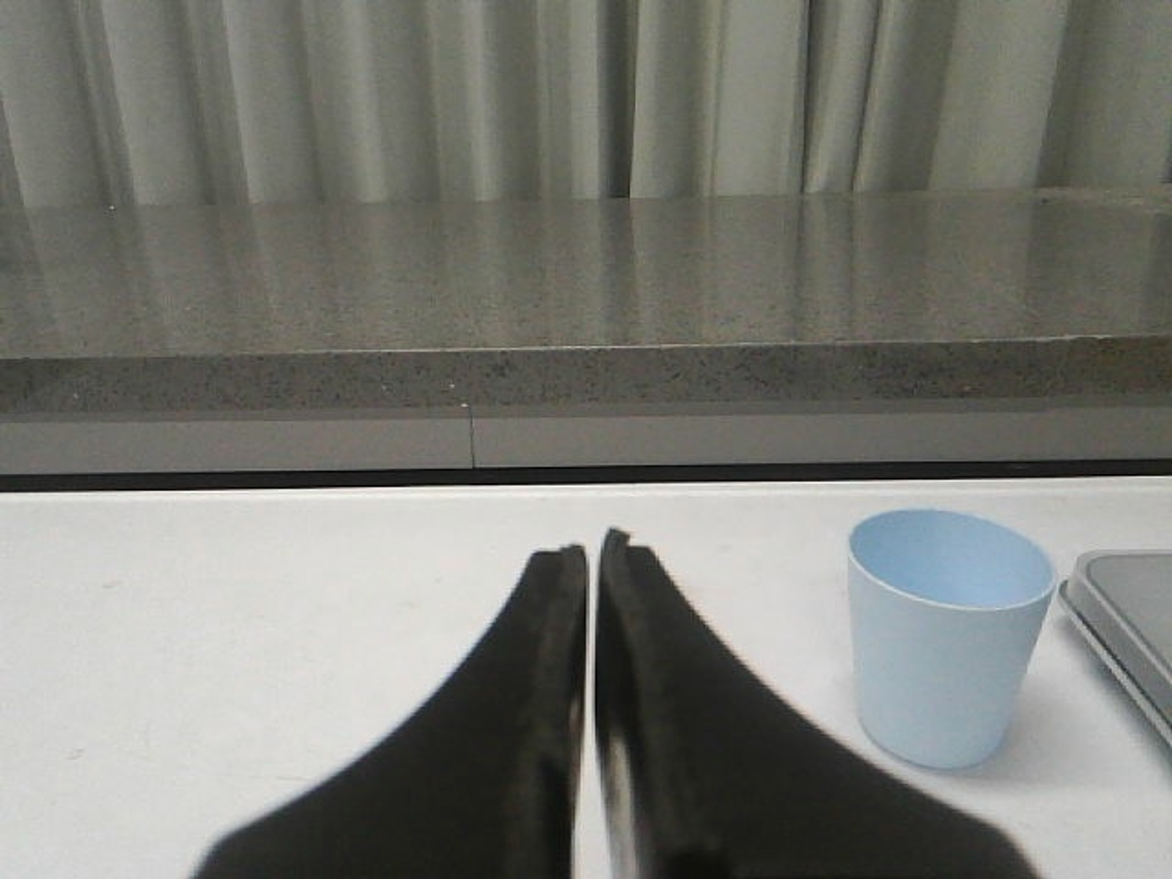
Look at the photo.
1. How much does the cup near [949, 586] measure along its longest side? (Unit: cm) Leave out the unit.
10.1
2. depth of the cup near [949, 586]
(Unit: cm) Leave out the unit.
38.9
